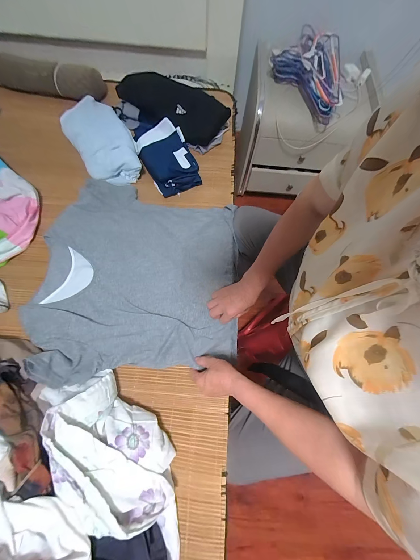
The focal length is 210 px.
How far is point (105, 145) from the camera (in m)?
0.681
